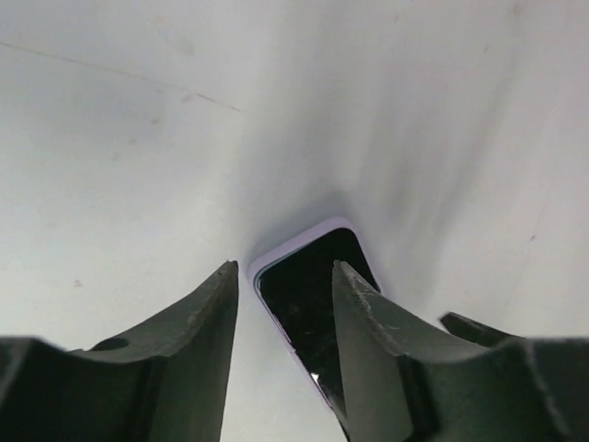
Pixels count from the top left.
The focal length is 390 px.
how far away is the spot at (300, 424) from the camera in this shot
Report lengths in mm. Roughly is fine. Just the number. 289
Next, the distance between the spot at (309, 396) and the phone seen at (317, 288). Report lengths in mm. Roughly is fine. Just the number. 93
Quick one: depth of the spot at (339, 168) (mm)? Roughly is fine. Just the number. 239
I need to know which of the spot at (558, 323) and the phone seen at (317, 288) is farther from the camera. spot at (558, 323)
